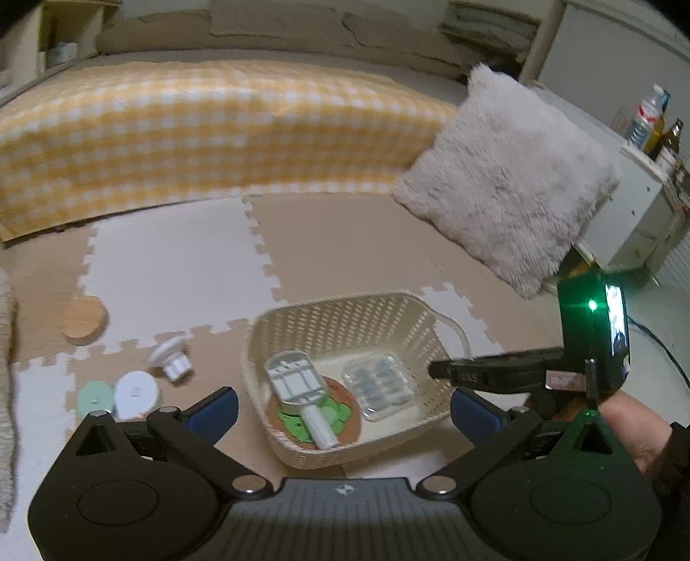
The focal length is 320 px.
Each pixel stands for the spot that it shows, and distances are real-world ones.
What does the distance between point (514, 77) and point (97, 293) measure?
7.048 ft

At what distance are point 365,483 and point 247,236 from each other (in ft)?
1.537

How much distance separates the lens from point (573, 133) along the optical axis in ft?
1.322

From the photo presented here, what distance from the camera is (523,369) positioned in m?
0.177

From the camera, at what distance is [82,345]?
0.290 meters

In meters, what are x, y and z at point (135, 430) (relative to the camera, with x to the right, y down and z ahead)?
(-0.065, 0.036, 0.080)

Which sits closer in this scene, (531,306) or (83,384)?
(83,384)

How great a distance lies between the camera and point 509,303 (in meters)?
0.524

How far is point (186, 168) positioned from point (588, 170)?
69.9 centimetres

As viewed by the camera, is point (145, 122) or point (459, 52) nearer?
point (145, 122)

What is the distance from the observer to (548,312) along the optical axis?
0.545 meters

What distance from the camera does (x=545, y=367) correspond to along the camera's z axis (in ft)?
0.562

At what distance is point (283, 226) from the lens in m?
0.510

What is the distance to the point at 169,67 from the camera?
0.436m

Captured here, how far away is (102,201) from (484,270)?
70.7cm

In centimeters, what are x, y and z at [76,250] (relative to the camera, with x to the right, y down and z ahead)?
(-42.9, -10.1, 37.3)
